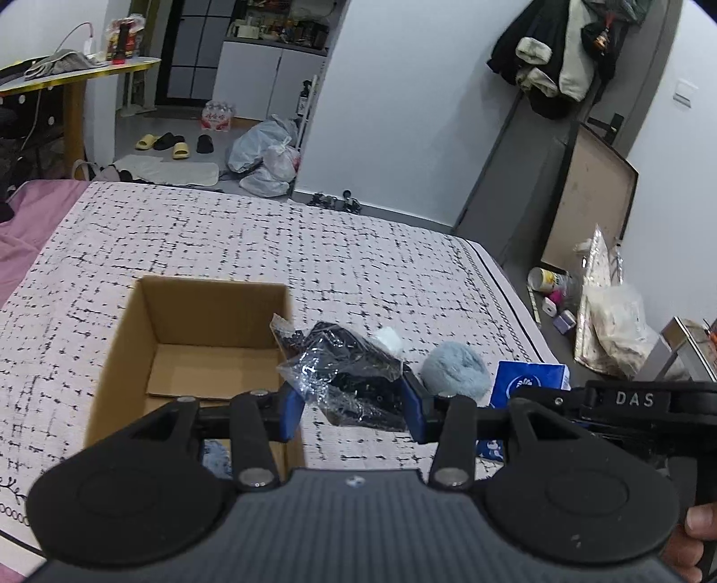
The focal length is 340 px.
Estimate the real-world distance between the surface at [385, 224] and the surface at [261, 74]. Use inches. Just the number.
85.8

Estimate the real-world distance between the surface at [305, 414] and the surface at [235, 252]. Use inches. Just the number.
11.6

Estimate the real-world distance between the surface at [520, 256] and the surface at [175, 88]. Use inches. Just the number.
125.4

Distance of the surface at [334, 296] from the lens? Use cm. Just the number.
48.3

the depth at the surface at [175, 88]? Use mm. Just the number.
2315

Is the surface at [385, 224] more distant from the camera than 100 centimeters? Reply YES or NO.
NO

